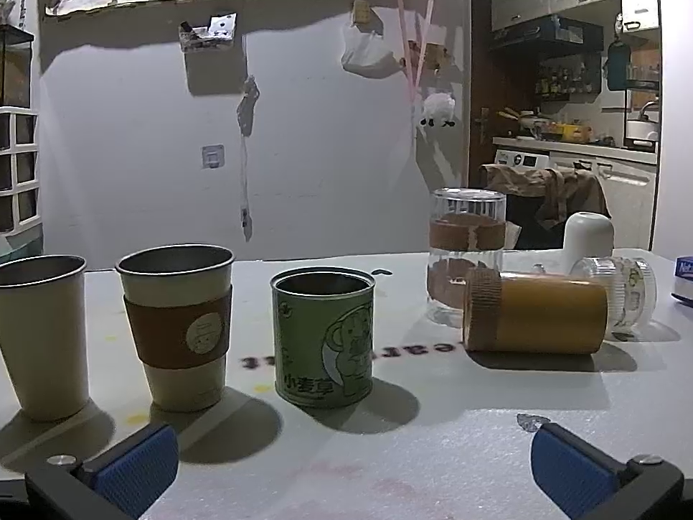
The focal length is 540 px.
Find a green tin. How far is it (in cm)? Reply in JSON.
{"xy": [323, 339], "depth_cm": 33.0}
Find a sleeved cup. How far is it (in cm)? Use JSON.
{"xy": [179, 325], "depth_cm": 30.8}
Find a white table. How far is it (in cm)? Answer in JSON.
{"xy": [392, 490], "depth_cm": 26.3}
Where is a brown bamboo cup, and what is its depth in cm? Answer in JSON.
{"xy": [534, 314], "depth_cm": 39.6}
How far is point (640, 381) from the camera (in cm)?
37.3
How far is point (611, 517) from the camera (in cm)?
7.3
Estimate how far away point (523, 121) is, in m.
2.909
